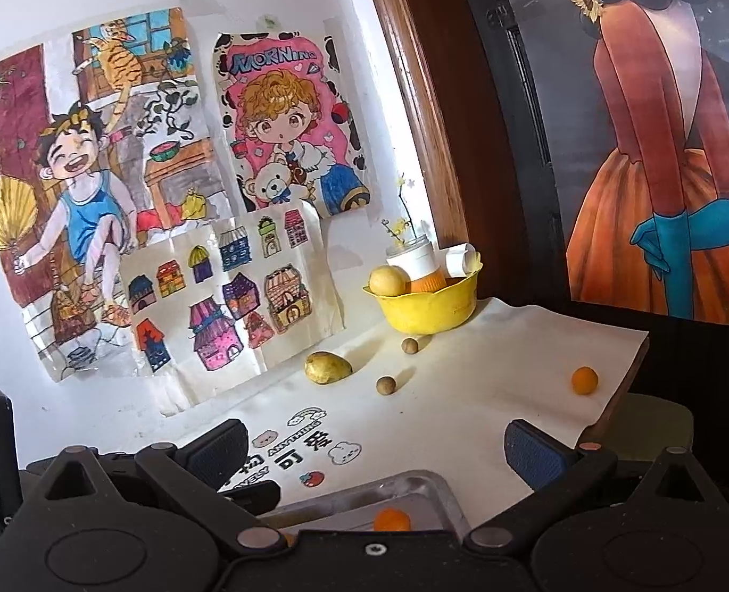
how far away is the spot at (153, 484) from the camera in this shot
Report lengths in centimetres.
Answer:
6.8 centimetres
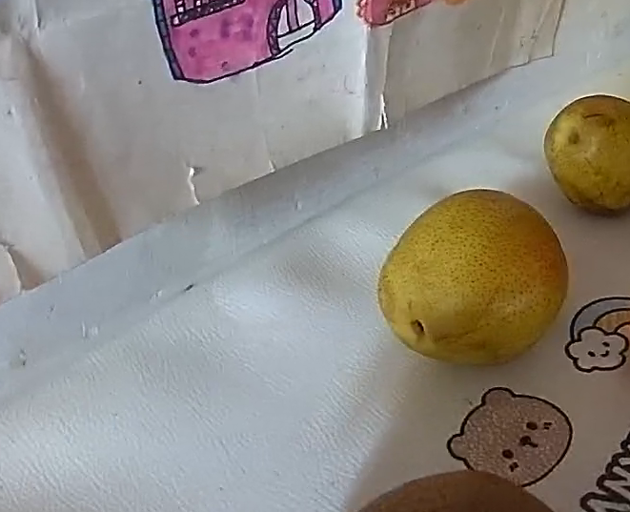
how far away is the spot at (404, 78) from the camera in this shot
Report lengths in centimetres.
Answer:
29.8 centimetres
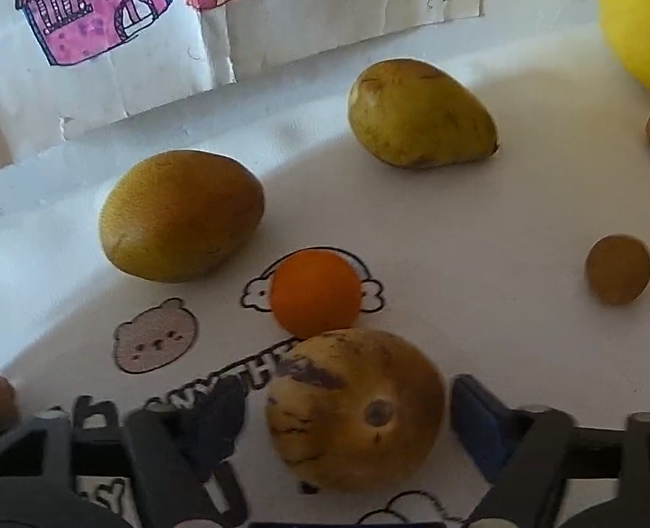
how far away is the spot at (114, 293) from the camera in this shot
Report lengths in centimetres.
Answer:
22.1 centimetres
